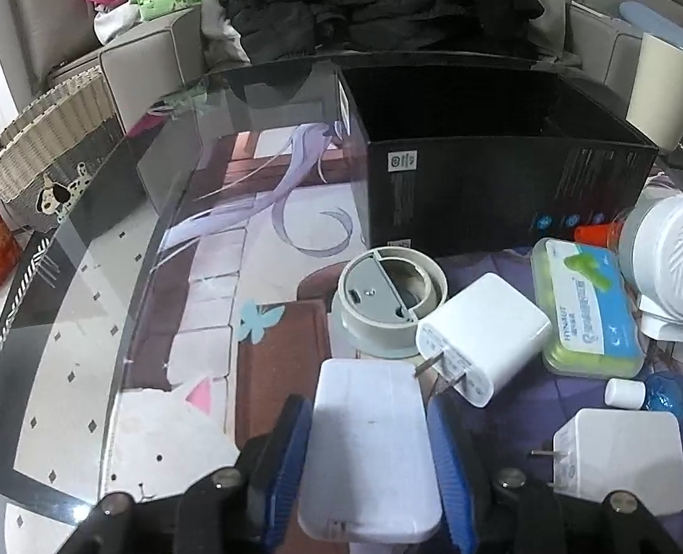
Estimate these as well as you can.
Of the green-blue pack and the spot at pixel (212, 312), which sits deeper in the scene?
The spot at pixel (212, 312)
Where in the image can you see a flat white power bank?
(370, 452)
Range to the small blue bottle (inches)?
4.9 in
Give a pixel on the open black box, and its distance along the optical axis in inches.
(499, 164), 6.7 in
